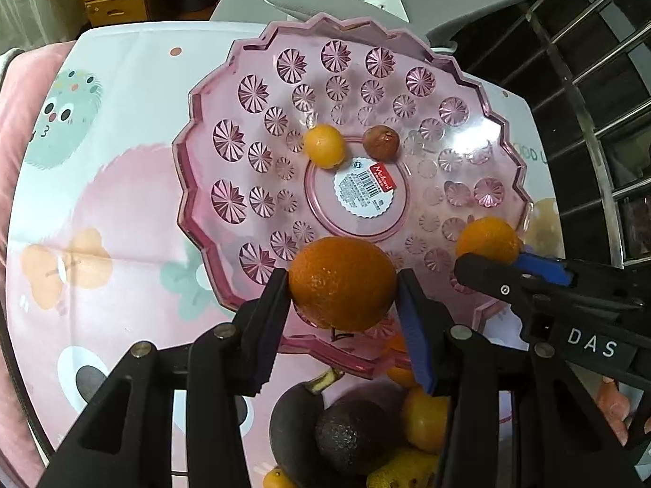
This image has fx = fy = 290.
If a person looks straight into the lens, is the small orange fruit at (488, 238) on their right side relative to the brown fruit at (379, 140)? Answer: no
To widen the gap between the small orange fruit at (488, 238) and the brown fruit at (379, 140) by moving only the small orange fruit at (488, 238), should it be shoved right or left in the image? Answer: right
Reading the image line by line, starting at the top like a page of text, which of the small orange fruit at (488, 238) or the brown fruit at (379, 140) comes earlier? Answer: the brown fruit
